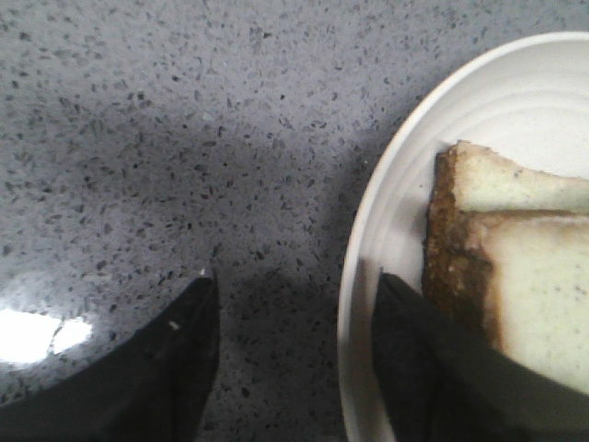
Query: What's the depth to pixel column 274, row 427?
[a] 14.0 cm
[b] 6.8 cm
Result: [a]
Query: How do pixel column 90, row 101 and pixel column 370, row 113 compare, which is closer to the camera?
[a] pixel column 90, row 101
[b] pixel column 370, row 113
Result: [a]
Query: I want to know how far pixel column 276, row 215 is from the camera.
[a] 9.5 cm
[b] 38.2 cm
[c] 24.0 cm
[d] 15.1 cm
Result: [d]
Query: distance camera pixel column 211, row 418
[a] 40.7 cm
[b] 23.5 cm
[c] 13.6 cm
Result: [c]
